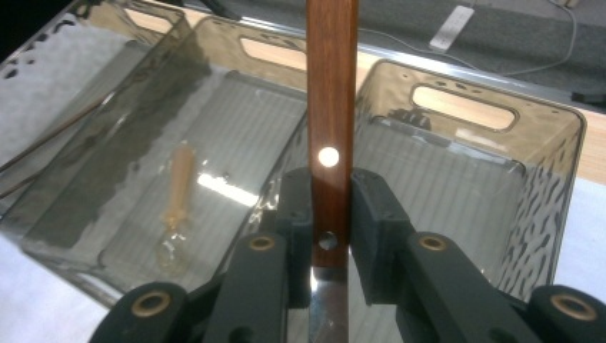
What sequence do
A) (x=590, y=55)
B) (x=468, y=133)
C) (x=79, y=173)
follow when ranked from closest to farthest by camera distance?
1. (x=79, y=173)
2. (x=468, y=133)
3. (x=590, y=55)

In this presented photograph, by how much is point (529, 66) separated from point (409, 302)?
140.7cm

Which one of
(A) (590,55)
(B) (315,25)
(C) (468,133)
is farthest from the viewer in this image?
(A) (590,55)

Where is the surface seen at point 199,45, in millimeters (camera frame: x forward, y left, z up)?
(326, 109, 133)

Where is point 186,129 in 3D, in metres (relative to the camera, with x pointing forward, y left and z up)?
(0.348, 0.130, 0.047)

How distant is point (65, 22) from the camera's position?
35.9 cm

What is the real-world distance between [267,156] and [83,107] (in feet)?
0.843

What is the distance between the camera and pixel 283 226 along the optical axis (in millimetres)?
72

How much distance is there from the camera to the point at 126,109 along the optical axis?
29.8 centimetres

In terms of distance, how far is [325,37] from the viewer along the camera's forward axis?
0.255ft

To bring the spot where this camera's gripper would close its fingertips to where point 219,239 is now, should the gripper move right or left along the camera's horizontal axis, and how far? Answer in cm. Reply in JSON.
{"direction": "left", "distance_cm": 8.5}

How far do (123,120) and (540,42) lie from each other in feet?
4.838

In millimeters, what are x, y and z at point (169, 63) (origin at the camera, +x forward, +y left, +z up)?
(299, 129, 104)

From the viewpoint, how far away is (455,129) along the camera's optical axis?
291 millimetres

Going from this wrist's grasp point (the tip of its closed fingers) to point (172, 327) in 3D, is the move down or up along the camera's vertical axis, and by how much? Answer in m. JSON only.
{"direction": "down", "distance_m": 0.019}

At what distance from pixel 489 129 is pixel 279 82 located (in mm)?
220

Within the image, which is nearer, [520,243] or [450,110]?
[520,243]

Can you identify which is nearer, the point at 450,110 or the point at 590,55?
the point at 450,110

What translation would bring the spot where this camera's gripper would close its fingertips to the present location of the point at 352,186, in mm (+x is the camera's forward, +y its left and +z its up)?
(-23, -5, 2)

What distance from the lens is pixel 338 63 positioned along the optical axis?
0.079 m

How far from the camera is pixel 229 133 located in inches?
13.36

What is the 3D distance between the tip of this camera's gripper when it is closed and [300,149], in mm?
152

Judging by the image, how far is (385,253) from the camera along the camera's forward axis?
7.2 centimetres

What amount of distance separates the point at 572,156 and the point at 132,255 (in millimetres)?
363

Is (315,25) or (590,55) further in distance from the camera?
(590,55)

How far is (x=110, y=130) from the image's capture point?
0.291 m

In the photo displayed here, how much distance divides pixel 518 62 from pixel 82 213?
4.610 ft
